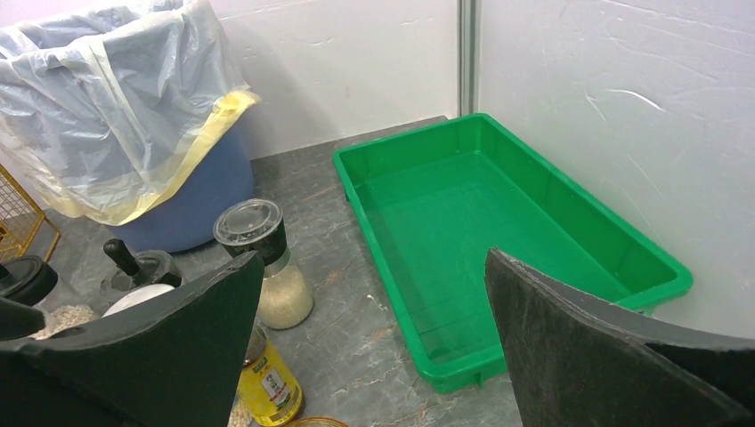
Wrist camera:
Ignoring left-right and up-down, how far ahead of the fingers along the approach axis is the green tray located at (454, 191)?
Answer:
about 290 mm
Would you say the jar located at (250, 229) is left or right of the gripper?
Answer:
left
Is the jar located at (250, 229) beyond where the jaws end up after a 50 mm advance along their pointing direction?
Answer:
yes
Left or right of the gripper: the green tray?
Answer:
right
